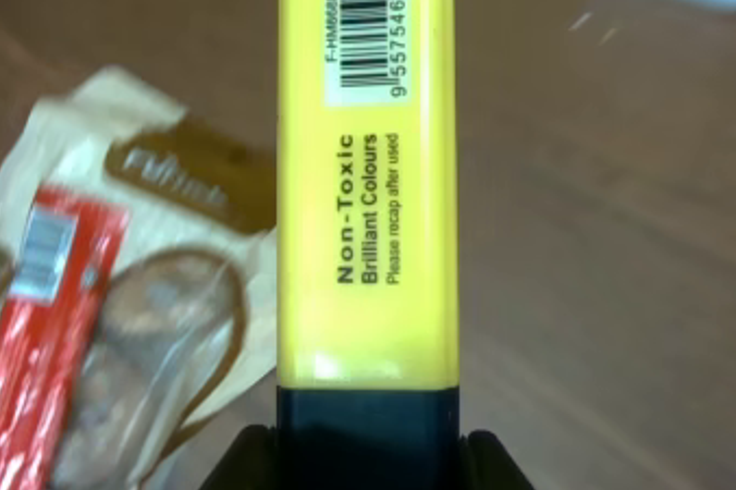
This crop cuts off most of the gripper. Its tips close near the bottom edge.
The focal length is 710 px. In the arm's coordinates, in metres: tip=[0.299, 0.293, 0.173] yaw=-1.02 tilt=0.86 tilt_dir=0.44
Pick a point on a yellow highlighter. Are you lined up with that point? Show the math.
Yellow highlighter: pixel (369, 153)
Going straight down, the gripper lands at: (377, 467)
Error right in the image ~ -0.004 m
Error up in the image ~ 0.035 m
Image right, in the arm's axes = (cos(yaw), sin(yaw)) = (cos(-1.02), sin(-1.02)) = (0.523, -0.852)
Image up, in the arm's axes = (-sin(yaw), cos(yaw)) = (0.852, 0.523)
Move = error right * image right + error up * image up = -0.004 * (0.523, -0.852) + 0.035 * (0.852, 0.523) = (0.028, 0.022) m
Goal = tip + move = (0.299, 0.293) + (0.028, 0.022) = (0.327, 0.315) m
Length of the move = sqrt(0.028**2 + 0.022**2) = 0.036 m
Lined up (within 0.02 m)? 0.036 >= 0.02, so no
